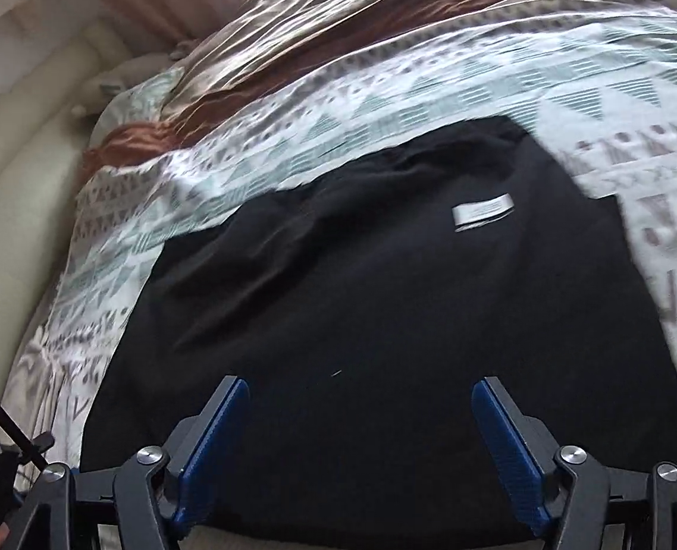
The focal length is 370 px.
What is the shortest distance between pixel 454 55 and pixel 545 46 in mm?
132

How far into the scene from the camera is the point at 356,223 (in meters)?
0.277

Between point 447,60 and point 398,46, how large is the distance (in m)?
0.126

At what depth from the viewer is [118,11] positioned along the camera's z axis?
3.871ft

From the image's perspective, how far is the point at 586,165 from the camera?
0.229 metres

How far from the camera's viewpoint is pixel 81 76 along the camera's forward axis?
1094 millimetres

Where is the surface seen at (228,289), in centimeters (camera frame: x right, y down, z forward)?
(-9.4, 1.2, 31.5)

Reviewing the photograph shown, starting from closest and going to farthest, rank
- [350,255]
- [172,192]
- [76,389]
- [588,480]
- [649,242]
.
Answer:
[588,480]
[649,242]
[350,255]
[76,389]
[172,192]

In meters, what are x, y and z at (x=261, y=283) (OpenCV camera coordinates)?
(-0.061, 0.006, 0.293)

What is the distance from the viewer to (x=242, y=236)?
1.115 ft

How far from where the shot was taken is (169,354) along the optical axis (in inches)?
12.17

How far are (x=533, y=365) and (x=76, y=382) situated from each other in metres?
0.588

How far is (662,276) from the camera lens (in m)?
0.156

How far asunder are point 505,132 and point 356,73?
1.196 ft

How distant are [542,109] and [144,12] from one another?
5.704 ft

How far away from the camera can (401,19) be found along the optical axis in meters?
0.640

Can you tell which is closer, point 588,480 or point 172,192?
point 588,480

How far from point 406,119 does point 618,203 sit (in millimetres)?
257

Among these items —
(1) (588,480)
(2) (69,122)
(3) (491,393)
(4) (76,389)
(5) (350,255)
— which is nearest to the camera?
(1) (588,480)

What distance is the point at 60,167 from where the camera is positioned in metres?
0.971

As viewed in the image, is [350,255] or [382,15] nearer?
[350,255]

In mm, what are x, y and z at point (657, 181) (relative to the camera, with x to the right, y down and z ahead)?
(221, -68, 187)
